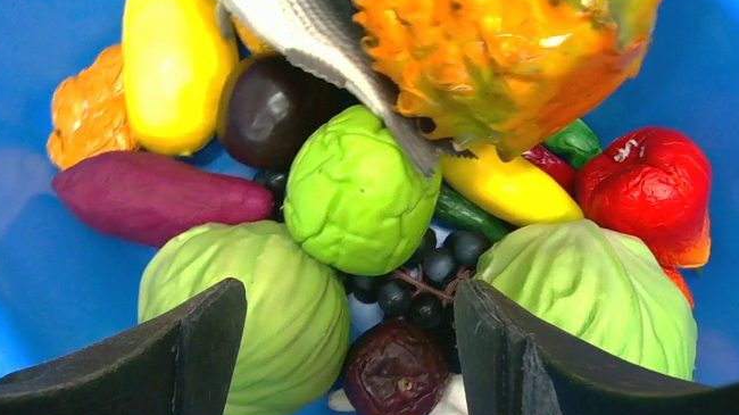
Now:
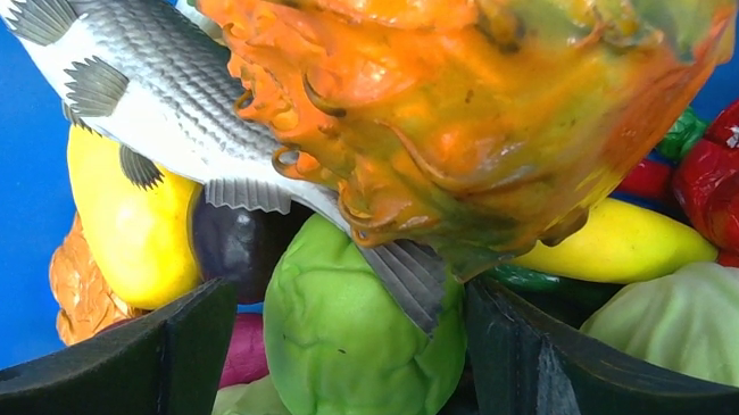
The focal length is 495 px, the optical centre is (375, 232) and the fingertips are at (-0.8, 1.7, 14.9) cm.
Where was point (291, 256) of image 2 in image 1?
[336, 124]
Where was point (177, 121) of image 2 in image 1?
out of view
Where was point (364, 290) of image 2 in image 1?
[390, 156]
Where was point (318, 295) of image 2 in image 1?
[358, 150]
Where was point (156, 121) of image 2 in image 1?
out of view
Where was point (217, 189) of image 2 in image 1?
[296, 55]
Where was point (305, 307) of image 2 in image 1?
[344, 156]
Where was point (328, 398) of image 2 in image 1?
[336, 221]
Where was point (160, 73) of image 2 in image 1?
out of view
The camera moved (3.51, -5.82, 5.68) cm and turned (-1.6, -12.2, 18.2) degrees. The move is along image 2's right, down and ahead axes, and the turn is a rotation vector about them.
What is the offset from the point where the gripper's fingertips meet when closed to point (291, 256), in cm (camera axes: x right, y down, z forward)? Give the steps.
Same point in image 1: (336, 124)
Lens distortion: small
Corrected for the turn = (336, 124) rotated by (1.6, 12.2, -18.2) degrees = (406, 111)
Parallax in y = 111 − 256 = -145 px
Pixels from centre = 111 − 232 = -121 px
Depth = (focal length × move down − pixels from centre × move ahead) ÷ parallax = (495 × (-5.82) − (-121) × 5.68) ÷ (-145) = (-2880.9 − (-687.28)) ÷ (-145) = -2193.62 ÷ (-145) = 15.1 cm
Right of the camera = (x − centre x) × depth ÷ focal length = (291 − 375) × 15.1 ÷ 495 = -2.6 cm
Down from the camera = (y − centre y) × depth ÷ focal length = (256 − 232) × 15.1 ÷ 495 = 0.7 cm
From the fingertips = (right, down, depth) − fingertips = (-2.6, 0.7, 15.1) − (-0.8, 1.7, 14.9) = (-1.8, -1.0, 0.2) cm
If I closed now, would that point be between the fingertips? maybe
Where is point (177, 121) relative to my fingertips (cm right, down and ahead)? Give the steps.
Same point in image 1: out of view, so can't triangulate
Estimated depth ≈ 15.2 cm
Right of the camera = (x − centre x) × depth ÷ focal length = (177 − 375) × 15.2 ÷ 495 = -6.1 cm
Down from the camera = (y − centre y) × depth ÷ focal length = (121 − 232) × 15.2 ÷ 495 = -3.4 cm
From the fingertips = (right, down, depth) − fingertips = (-6.1, -3.4, 15.2) − (-0.8, 1.7, 14.9) = (-5.3, -5.1, 0.3) cm
If I closed now, would that point be between the fingertips? no
